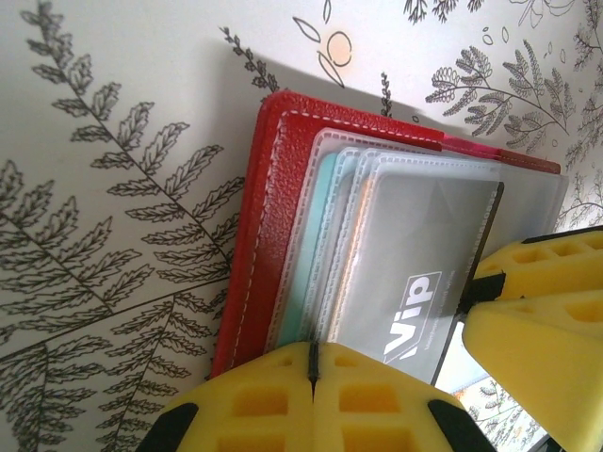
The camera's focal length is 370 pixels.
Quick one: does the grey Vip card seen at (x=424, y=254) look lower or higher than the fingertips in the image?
Higher

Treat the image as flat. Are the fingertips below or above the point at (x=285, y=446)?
Above

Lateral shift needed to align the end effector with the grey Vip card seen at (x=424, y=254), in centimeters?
Right 3cm

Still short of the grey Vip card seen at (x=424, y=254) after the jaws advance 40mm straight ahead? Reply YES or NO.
NO

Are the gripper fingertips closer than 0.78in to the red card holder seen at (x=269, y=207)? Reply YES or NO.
NO

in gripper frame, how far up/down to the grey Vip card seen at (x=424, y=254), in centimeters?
Up 2cm

